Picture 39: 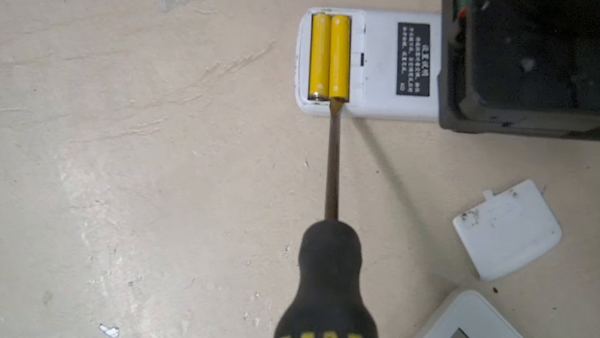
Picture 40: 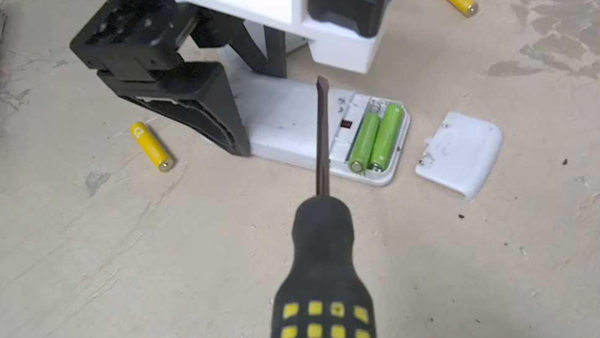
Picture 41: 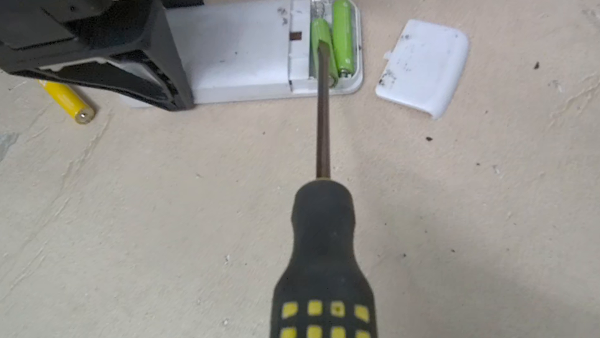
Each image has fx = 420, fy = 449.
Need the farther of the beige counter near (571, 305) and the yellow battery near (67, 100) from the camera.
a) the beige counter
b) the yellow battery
b) the yellow battery
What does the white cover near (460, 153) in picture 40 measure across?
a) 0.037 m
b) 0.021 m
a) 0.037 m
